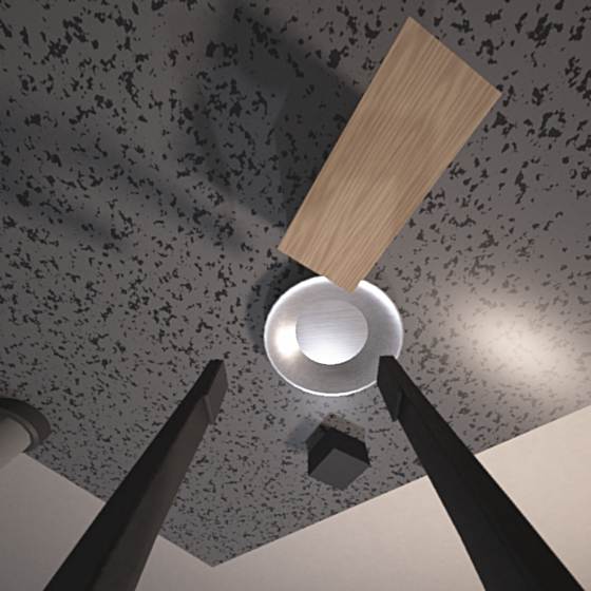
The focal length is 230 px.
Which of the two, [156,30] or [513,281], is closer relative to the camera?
[156,30]

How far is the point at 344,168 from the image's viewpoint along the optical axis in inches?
5.12

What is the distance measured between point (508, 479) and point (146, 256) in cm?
188.4

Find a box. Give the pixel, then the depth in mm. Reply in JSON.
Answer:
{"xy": [338, 459], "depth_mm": 297}

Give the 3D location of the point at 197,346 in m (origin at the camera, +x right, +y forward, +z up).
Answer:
(-0.121, 0.287, -0.063)

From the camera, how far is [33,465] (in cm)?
139.3

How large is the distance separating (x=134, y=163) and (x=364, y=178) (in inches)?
8.56

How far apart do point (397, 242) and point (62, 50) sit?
33.1cm

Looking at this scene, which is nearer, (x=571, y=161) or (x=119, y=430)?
(x=571, y=161)

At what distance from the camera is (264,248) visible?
0.239 m

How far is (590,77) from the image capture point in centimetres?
17.9

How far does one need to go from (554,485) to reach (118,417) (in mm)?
2002

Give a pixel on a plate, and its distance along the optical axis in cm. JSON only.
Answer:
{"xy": [331, 336], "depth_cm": 26.7}

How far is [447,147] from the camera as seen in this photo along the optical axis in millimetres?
124

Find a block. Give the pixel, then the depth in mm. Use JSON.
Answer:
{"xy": [387, 156], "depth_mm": 127}

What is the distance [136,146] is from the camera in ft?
0.698

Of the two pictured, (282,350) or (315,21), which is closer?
(315,21)

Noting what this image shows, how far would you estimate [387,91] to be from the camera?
0.117 metres

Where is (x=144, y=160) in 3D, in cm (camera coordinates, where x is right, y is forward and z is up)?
(-14.2, 21.7, 12.6)

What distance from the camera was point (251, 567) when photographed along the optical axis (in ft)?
5.476
